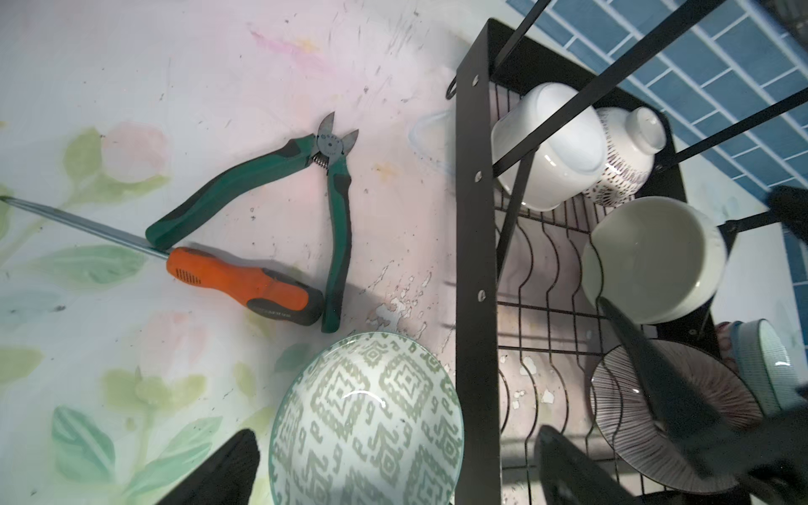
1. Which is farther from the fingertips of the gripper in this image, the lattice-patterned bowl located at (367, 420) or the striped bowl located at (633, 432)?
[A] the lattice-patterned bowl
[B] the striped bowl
[B] the striped bowl
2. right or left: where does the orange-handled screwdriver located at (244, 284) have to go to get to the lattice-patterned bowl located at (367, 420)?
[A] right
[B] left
[A] right
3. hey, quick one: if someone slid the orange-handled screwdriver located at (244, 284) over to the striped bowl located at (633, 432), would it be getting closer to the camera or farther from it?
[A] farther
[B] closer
[A] farther
